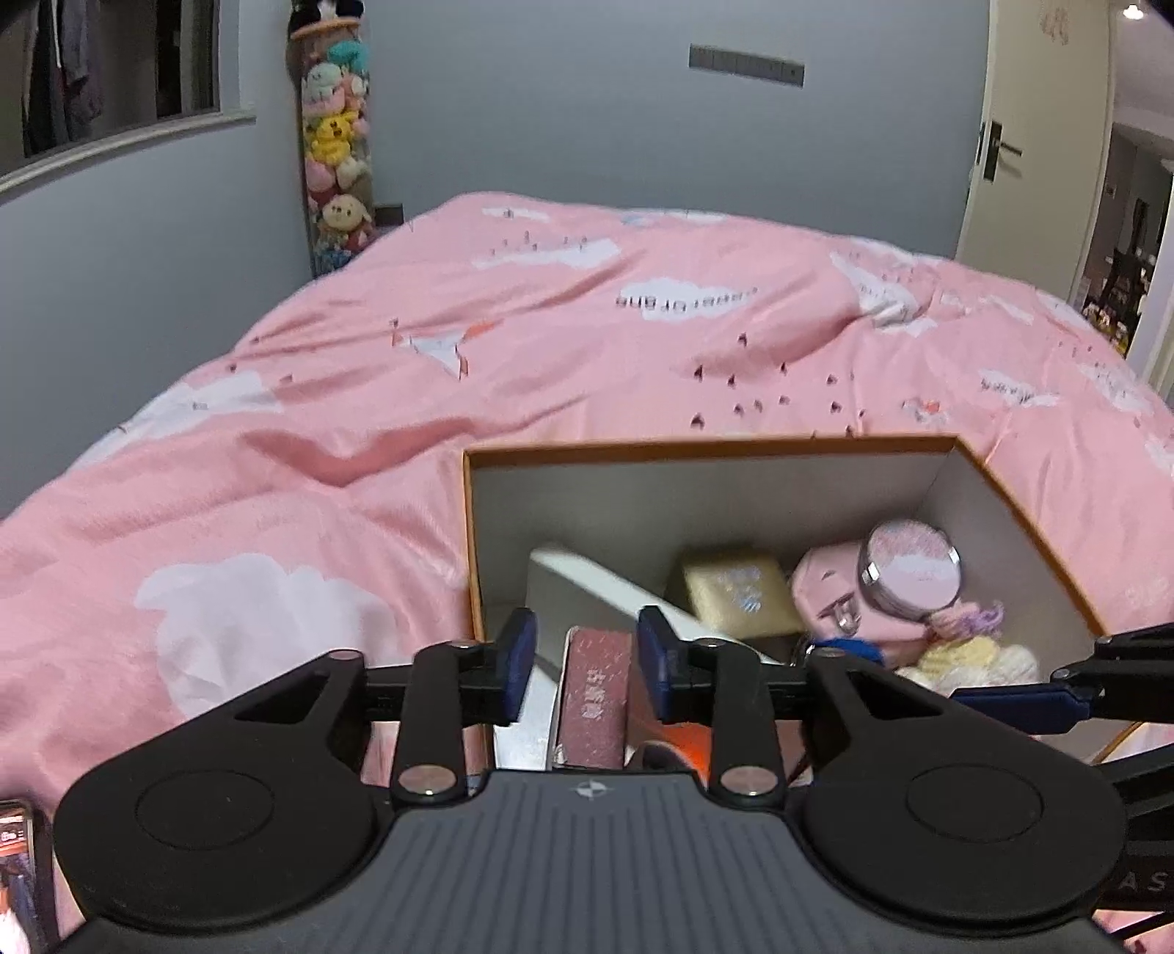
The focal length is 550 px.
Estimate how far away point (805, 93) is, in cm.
150.8
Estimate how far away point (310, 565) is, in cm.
23.9
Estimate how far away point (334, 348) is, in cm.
45.3
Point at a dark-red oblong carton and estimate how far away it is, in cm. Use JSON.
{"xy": [596, 690], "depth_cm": 18.6}
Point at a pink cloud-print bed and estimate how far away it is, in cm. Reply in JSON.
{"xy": [513, 330], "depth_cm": 53.6}
